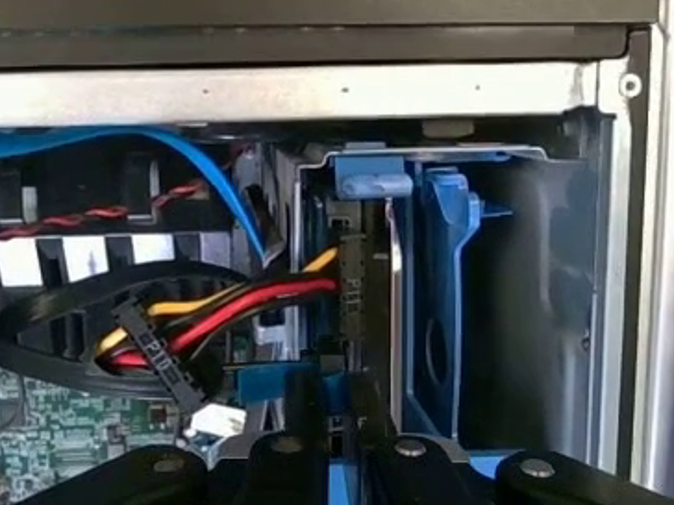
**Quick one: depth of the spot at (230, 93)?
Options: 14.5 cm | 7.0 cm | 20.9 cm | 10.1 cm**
14.5 cm

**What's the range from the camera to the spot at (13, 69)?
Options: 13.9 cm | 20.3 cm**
13.9 cm

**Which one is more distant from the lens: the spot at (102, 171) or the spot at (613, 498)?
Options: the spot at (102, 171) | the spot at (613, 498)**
the spot at (102, 171)

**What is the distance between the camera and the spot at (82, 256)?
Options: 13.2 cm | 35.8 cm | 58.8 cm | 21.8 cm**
21.8 cm

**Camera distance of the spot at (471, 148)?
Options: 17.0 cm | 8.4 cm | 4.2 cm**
17.0 cm

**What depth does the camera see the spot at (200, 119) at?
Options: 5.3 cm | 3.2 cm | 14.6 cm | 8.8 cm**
14.6 cm

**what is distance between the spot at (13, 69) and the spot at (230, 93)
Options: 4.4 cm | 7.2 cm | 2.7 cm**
4.4 cm

